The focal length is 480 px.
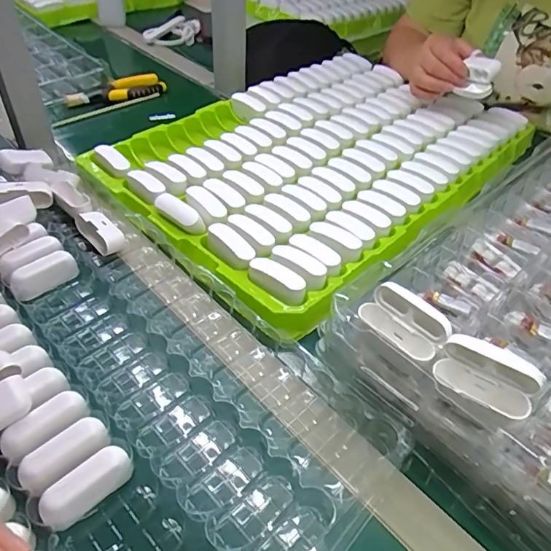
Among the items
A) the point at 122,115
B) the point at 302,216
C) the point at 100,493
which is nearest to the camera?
the point at 100,493

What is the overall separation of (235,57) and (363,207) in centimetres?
36.3

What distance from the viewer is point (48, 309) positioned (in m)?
0.460

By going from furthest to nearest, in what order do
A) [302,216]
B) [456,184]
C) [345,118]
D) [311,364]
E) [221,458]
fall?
[345,118], [456,184], [302,216], [311,364], [221,458]

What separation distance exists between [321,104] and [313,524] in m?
0.597

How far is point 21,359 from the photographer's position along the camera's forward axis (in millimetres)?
390

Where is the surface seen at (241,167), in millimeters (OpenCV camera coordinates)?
(-44, -139, 611)

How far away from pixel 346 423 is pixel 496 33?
2.264 feet

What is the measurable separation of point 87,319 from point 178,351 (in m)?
0.103

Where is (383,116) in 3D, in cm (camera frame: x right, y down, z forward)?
(16.5, -24.4, 72.8)

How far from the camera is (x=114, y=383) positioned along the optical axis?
410mm

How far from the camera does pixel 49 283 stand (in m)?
0.473

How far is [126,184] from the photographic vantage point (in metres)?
0.587

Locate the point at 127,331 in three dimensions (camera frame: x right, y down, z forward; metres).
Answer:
(-0.139, 0.052, 0.447)

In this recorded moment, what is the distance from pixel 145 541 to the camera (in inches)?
12.72

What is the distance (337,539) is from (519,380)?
16.5 cm

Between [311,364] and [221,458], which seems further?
[311,364]

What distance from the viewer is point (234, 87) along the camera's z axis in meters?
0.797

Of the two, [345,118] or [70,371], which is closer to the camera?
[70,371]

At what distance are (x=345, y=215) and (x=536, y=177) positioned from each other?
0.771 ft

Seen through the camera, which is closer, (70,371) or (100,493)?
(100,493)

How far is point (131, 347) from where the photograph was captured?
0.436 m

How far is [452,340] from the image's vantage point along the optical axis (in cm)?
34.5
